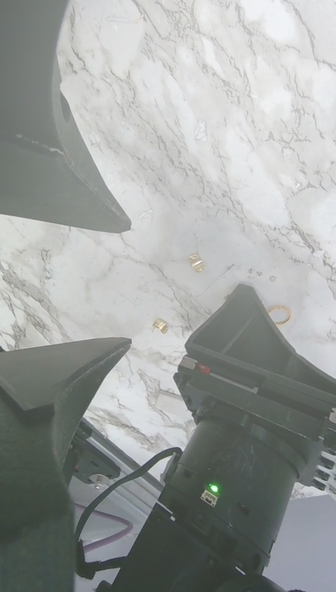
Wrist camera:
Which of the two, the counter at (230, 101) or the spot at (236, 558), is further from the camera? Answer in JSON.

{"result": "counter at (230, 101)"}

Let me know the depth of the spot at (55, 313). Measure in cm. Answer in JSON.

{"result_cm": 28.8}

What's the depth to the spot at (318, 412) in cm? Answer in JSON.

{"result_cm": 15.0}

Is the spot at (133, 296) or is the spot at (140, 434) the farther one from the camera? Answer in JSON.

{"result": "spot at (140, 434)"}

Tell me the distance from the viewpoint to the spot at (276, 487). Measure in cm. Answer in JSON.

{"result_cm": 14.3}

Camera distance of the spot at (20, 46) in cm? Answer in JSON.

{"result_cm": 4.2}

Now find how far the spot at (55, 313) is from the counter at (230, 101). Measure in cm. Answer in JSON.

{"result_cm": 22.1}

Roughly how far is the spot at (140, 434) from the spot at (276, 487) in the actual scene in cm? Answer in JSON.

{"result_cm": 27.7}

